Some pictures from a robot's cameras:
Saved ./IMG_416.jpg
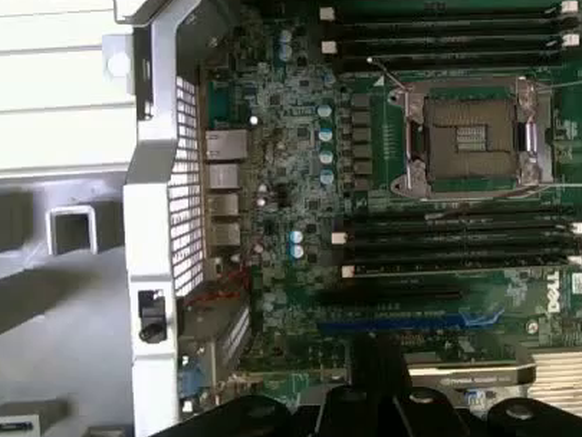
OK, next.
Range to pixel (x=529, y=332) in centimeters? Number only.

36.0

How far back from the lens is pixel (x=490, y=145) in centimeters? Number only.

34.6

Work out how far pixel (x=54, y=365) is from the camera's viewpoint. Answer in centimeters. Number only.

39.0

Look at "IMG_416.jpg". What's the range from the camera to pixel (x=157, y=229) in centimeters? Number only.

21.2

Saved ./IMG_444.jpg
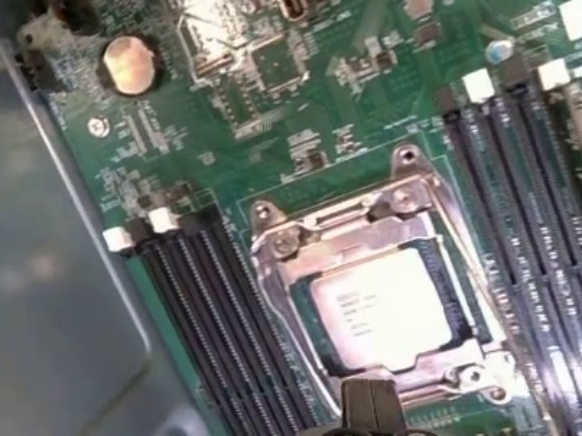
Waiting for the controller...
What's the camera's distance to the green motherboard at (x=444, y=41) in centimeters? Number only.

18.0

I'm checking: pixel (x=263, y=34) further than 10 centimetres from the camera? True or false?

True

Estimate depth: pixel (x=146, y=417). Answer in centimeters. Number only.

21.7

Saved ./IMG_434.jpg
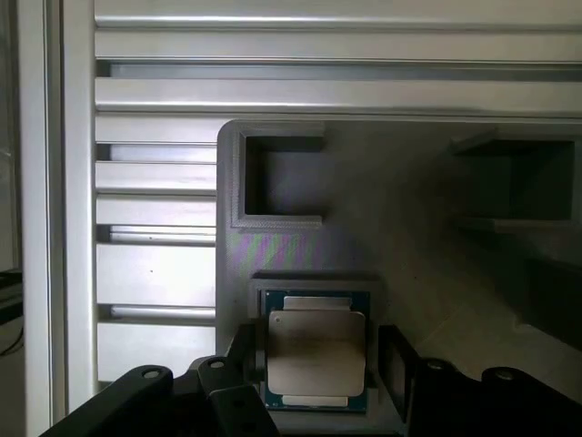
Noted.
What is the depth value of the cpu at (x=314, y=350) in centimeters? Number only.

15.0

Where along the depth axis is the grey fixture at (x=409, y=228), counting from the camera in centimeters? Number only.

16.1

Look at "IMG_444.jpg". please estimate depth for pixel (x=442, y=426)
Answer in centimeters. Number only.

21.6

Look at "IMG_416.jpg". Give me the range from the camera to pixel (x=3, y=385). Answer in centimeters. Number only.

39.3

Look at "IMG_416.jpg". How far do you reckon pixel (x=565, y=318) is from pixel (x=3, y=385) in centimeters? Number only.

37.1

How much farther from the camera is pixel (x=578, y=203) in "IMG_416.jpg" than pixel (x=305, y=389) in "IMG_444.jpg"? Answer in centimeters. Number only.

12.3

